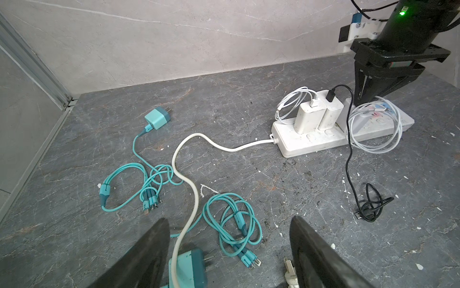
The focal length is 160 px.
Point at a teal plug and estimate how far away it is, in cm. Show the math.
Location: (192, 266)
Edge pixels: (177, 272), (205, 267)
Size in the image = √((205 − 177)² + (272 − 267)²) = 28 px
True size ≈ 3.7 cm
Depth = focal length × true size ÷ size in the image = 160 × 3.7 ÷ 28 = 21.1 cm
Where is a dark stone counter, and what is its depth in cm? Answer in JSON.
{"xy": [248, 82], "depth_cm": 51.5}
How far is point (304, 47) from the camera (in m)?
0.59
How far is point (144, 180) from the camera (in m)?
0.32
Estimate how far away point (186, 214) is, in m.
0.28
